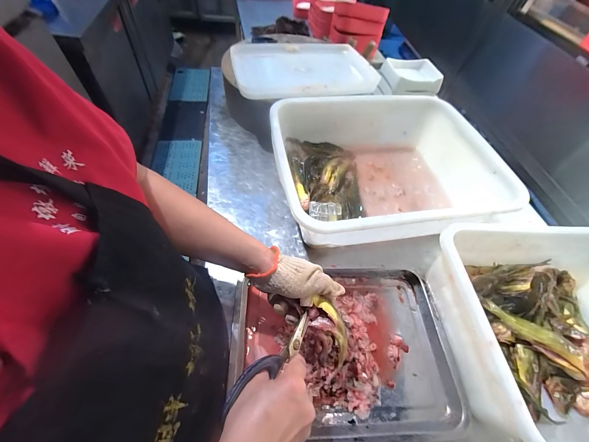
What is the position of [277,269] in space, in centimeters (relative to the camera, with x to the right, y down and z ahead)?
(-2.1, 6.0, 31.3)

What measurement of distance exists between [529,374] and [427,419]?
0.172m

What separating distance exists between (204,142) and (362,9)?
1.161 metres

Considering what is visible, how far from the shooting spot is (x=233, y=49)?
69.5 centimetres

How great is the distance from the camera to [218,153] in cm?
64.0

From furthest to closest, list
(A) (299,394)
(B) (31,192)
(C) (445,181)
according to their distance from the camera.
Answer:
(C) (445,181), (A) (299,394), (B) (31,192)

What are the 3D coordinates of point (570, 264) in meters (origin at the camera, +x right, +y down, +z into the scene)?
(0.535, 0.085, 0.487)

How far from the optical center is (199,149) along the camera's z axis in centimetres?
167.2

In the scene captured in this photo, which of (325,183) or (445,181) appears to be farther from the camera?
(445,181)

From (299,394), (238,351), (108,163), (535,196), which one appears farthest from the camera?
(535,196)

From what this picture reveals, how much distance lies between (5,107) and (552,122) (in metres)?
1.864

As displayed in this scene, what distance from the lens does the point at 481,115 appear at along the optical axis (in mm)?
1533

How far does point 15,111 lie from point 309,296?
309 mm

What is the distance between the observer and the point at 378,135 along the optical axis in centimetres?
66.4

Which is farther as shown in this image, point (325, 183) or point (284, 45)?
point (284, 45)

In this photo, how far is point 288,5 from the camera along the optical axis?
3.872ft

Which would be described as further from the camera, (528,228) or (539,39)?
(539,39)

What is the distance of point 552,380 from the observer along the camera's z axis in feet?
1.286

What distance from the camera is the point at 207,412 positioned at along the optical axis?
0.860 feet

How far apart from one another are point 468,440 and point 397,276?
0.244 m

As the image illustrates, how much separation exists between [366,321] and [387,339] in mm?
42

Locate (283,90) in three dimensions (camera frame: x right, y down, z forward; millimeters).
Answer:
(-26, -309, 595)

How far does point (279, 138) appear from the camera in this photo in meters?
0.482
